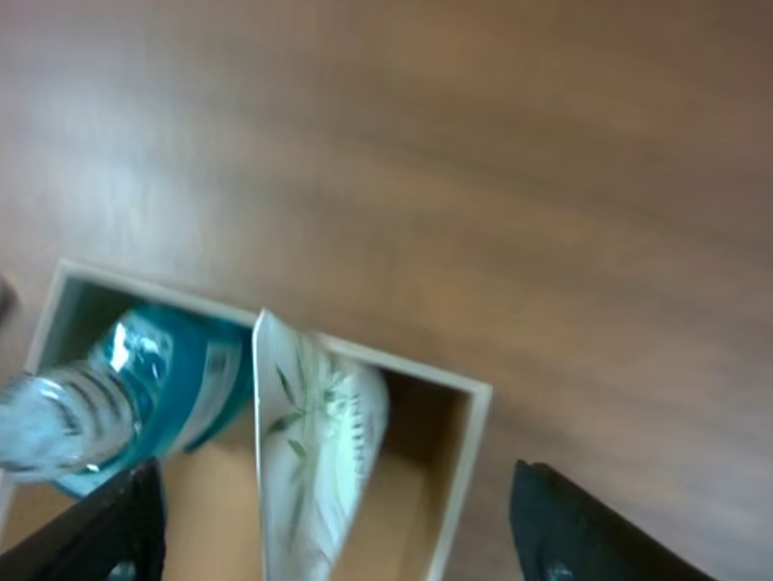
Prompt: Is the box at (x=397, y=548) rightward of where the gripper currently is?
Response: yes

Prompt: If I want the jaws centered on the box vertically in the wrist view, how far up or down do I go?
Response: down: 19.5 cm

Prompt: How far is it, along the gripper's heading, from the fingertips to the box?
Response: approximately 14.9 cm

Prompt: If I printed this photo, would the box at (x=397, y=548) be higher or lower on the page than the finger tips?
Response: lower

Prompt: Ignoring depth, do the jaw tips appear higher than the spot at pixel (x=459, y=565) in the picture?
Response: yes

